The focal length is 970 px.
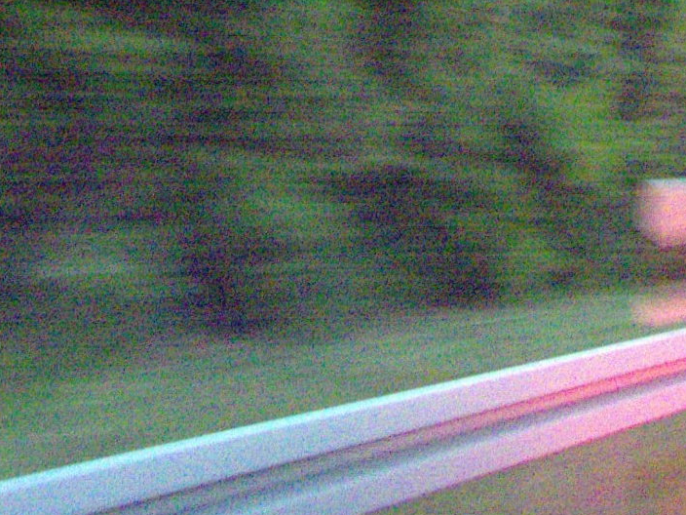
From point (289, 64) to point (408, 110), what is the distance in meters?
1.88

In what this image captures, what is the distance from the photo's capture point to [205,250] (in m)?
7.88

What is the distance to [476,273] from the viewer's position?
34.7ft

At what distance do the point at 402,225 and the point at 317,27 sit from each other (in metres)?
2.38

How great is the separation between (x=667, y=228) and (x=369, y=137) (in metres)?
5.75

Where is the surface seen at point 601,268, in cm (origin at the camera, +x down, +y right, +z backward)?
(11, 296, -1104)

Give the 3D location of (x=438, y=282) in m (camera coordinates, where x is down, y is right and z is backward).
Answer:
(0.23, 0.97, -9.81)

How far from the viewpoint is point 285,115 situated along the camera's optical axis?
818 cm

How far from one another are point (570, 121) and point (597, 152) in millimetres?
684

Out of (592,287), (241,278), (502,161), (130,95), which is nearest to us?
(130,95)

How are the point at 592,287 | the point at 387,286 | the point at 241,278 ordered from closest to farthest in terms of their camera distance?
the point at 241,278, the point at 387,286, the point at 592,287

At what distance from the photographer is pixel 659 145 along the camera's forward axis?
11.2 meters

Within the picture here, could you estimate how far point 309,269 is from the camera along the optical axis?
821 cm

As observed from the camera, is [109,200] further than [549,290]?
No

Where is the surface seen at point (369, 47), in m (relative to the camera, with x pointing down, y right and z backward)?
(-1.90, 0.26, -8.98)

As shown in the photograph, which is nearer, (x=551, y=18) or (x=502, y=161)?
(x=502, y=161)

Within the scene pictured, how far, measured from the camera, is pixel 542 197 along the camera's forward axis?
10.7 meters

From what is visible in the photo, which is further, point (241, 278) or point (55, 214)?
point (241, 278)

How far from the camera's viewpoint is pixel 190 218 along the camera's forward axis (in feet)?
26.4

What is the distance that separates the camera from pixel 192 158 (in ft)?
26.1

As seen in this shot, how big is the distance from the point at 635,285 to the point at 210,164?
6.38 meters

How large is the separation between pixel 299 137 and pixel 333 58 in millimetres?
796

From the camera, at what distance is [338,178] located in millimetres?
9320
